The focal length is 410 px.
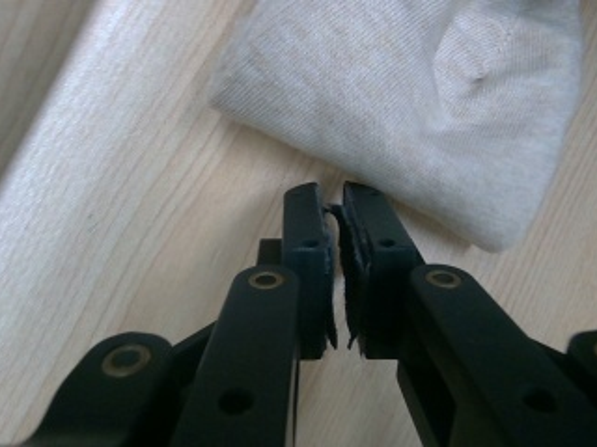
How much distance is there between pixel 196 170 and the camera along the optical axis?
0.343 ft

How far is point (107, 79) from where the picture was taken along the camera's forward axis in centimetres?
10.0

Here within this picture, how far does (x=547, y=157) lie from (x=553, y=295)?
5.2cm

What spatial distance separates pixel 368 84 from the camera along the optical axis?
0.277ft

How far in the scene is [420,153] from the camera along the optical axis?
91 mm

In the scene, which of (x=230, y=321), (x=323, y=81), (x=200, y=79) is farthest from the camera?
(x=200, y=79)

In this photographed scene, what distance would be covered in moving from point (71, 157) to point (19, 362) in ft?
0.17

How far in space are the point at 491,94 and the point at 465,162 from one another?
21mm

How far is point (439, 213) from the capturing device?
9.9 cm

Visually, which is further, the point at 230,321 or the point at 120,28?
the point at 120,28

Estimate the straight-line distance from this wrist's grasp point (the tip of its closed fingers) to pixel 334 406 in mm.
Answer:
56

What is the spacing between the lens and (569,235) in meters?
0.12

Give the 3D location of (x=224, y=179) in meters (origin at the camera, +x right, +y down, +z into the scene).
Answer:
(-0.019, -0.011, 0.106)

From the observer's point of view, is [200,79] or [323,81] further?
[200,79]

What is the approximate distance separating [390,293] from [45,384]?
8.7cm

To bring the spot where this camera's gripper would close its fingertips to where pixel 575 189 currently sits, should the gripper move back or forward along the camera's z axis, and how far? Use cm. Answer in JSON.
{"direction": "forward", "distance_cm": 1.8}

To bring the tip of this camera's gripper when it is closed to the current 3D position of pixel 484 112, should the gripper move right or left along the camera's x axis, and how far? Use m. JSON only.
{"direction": "right", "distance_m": 0.039}

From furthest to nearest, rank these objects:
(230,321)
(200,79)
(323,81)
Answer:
(200,79) → (323,81) → (230,321)

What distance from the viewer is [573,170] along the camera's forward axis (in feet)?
0.41

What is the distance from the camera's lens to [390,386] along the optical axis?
4.55 inches

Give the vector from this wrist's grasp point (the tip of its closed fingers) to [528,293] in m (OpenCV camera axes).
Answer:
(0.065, 0.026, 0.016)

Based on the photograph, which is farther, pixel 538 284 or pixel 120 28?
pixel 538 284

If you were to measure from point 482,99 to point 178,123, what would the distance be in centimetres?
7.6

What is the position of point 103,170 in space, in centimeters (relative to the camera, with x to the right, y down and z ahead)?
(-4.8, -1.3, 10.1)

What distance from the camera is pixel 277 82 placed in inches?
3.34

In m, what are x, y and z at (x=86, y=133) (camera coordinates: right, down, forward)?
(-0.052, -0.022, 0.100)

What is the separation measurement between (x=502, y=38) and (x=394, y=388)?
0.325ft
